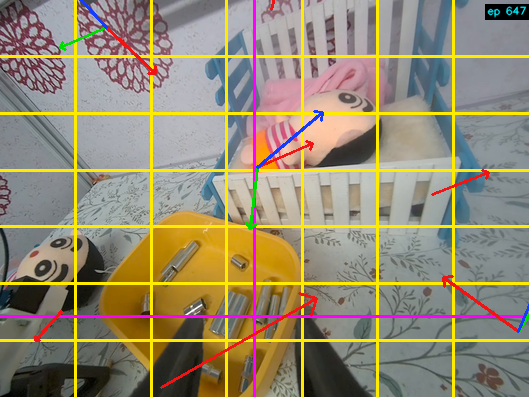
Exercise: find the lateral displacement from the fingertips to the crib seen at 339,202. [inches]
Roughly 4.4 inches to the right for the crib seen at 339,202.
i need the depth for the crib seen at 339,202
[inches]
Looks like 11.0 inches.
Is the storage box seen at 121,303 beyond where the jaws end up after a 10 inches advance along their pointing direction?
nope
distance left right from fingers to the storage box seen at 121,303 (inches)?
Looks like 7.0 inches to the left.
